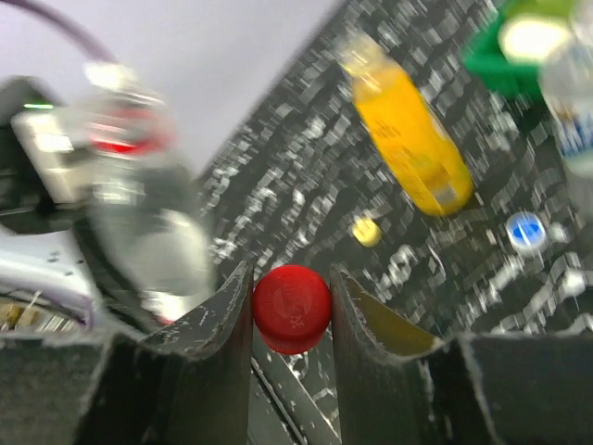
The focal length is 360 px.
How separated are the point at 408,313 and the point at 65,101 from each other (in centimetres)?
69.9

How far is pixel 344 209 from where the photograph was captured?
0.507 m

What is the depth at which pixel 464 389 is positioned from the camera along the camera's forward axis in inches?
1.48

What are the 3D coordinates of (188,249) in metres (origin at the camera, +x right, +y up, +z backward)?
(-0.059, -0.012, -0.191)

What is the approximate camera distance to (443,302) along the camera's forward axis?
1.204 ft

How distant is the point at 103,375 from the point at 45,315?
1.153 meters

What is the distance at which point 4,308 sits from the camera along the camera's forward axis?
37.67 inches

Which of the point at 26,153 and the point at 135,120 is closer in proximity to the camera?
the point at 135,120

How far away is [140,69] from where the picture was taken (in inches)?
27.64

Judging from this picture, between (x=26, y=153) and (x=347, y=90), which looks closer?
(x=26, y=153)

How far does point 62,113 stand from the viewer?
0.195 meters

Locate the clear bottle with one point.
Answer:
(139, 218)

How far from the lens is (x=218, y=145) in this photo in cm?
83.1

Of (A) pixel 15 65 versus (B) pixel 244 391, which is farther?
(A) pixel 15 65

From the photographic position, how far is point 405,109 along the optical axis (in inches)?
11.93

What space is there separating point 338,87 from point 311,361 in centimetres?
46.9

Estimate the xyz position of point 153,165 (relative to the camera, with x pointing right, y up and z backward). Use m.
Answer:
(-0.066, 0.027, -0.163)

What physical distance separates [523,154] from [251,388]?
16.57 inches
